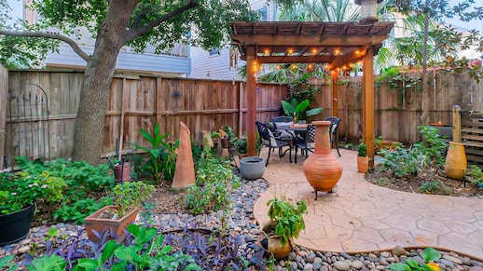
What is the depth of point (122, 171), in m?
3.490
